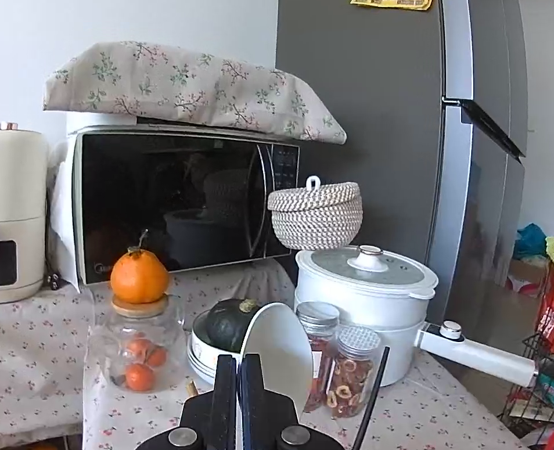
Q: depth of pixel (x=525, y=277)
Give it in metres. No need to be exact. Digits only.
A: 2.25
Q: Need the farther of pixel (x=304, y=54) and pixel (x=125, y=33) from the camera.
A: pixel (x=304, y=54)
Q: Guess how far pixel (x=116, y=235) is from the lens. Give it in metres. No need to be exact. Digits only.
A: 0.53
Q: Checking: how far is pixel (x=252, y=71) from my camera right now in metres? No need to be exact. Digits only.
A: 0.63
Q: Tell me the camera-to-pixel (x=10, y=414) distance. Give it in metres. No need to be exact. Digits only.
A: 0.42
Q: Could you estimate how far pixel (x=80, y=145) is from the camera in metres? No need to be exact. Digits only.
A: 0.46
